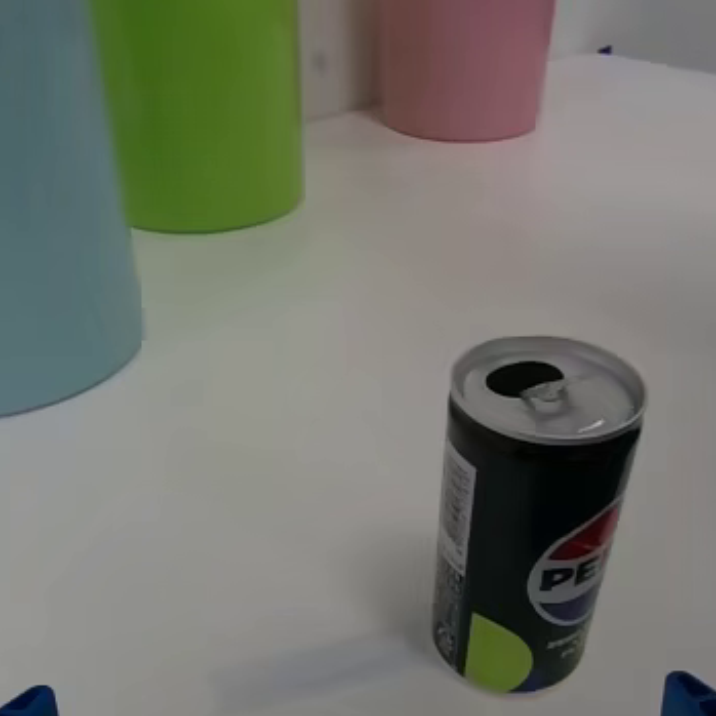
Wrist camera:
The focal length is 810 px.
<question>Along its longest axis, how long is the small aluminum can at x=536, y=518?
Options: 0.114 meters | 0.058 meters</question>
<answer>0.114 meters</answer>
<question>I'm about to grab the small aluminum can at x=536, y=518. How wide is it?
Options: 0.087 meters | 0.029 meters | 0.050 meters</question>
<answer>0.050 meters</answer>
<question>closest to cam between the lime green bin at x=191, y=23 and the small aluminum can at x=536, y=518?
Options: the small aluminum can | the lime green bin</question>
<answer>the small aluminum can</answer>
